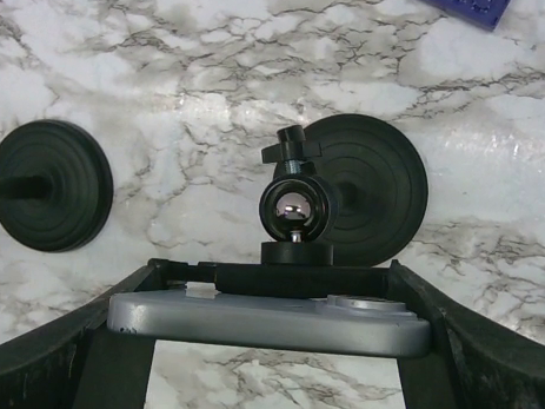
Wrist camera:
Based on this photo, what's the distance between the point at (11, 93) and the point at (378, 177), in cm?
32.3
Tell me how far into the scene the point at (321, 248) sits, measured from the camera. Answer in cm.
16.0
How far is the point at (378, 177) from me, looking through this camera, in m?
0.324
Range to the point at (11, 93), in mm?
412
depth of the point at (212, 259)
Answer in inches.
14.7
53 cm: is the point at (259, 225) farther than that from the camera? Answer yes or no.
No.
